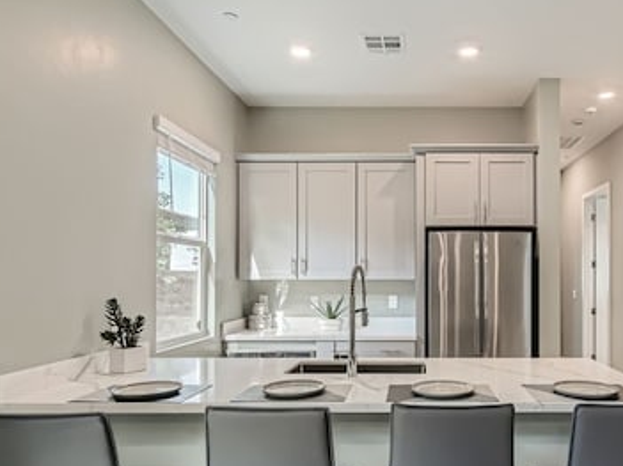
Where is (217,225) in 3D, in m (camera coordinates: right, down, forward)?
(-0.68, -0.04, 4.40)

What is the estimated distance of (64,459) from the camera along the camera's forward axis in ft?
6.03

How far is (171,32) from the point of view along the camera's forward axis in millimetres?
3658

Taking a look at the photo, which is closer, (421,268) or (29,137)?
(29,137)

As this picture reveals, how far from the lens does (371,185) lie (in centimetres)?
460

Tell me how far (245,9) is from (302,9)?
0.32 meters

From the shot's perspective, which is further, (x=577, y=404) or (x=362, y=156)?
(x=362, y=156)

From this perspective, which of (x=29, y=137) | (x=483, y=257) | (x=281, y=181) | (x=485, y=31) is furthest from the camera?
(x=281, y=181)

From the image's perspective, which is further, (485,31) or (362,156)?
(362,156)

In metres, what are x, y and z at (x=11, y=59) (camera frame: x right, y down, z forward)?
(-1.09, -0.64, 2.35)

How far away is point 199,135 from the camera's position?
4.11 meters

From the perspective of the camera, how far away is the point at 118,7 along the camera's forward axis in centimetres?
309

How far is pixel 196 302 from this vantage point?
418cm

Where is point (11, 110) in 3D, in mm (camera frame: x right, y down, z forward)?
(-1090, -447, 2343)

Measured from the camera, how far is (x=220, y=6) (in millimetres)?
3285

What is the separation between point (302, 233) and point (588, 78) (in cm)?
256

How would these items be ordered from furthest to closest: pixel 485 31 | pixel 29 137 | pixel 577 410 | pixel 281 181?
pixel 281 181
pixel 485 31
pixel 29 137
pixel 577 410

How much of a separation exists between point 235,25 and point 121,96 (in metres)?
0.85

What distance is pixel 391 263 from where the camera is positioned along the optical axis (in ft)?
14.9

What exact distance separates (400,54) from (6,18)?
88.7 inches

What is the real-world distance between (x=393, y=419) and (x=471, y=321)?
2.33 m

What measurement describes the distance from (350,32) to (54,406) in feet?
8.41

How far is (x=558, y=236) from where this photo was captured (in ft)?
13.0
